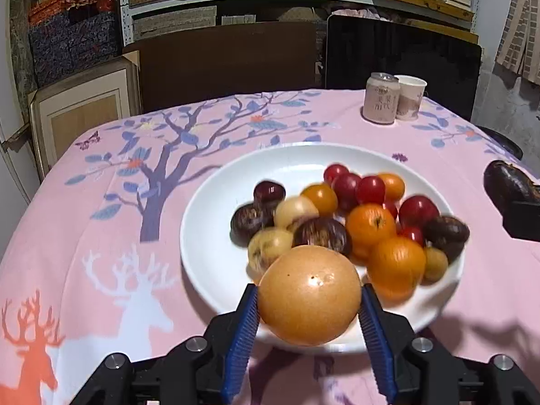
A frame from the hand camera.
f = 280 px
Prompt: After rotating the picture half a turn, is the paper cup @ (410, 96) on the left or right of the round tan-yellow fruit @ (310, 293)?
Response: left

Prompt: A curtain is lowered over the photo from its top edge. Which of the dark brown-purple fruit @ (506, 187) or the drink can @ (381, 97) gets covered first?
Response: the drink can

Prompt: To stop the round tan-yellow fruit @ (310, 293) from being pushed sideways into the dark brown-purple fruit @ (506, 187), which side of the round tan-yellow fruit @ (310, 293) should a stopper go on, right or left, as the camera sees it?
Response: right

